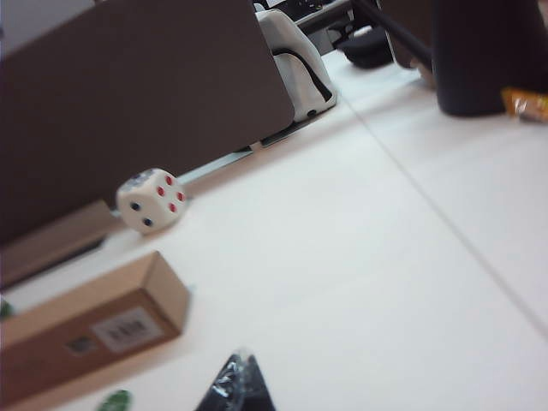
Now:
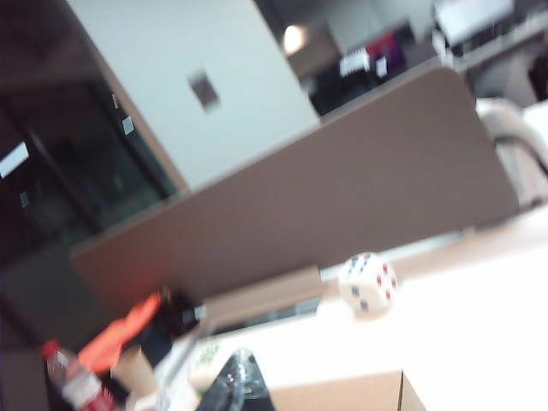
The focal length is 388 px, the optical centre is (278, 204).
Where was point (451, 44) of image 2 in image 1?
hidden
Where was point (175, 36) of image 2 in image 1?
out of view
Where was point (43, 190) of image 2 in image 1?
out of view
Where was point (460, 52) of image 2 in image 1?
hidden
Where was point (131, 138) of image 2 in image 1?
out of view
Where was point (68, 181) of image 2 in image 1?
out of view
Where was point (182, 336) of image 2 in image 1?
out of view
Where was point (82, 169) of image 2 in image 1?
out of view
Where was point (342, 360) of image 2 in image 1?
hidden
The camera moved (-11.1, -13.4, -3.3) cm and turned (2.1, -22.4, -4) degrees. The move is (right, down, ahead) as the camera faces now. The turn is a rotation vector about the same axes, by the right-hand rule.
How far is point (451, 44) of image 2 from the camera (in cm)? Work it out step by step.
Same point in image 1: hidden, so can't triangulate
Depth ≈ 332.5 cm
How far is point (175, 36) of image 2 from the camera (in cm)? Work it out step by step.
Same point in image 1: out of view, so can't triangulate
Depth ≈ 234.1 cm
